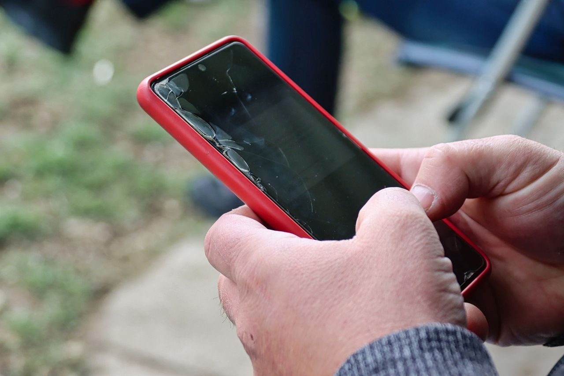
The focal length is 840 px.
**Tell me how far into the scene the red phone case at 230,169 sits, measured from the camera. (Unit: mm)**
329 millimetres

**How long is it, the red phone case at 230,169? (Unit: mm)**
153 millimetres

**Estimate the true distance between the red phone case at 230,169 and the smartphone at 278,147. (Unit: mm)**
30 millimetres

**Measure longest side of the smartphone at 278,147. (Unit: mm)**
158 millimetres

